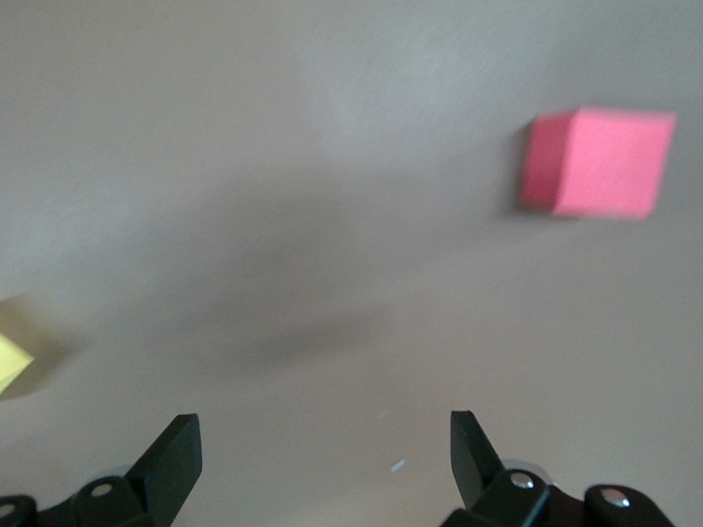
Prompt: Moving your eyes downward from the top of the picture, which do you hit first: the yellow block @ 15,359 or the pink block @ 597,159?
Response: The pink block

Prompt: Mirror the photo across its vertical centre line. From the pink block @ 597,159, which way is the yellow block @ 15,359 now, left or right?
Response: Right

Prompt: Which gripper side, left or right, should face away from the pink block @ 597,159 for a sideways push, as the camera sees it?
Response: Left

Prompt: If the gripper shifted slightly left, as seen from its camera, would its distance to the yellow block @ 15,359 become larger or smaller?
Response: Smaller

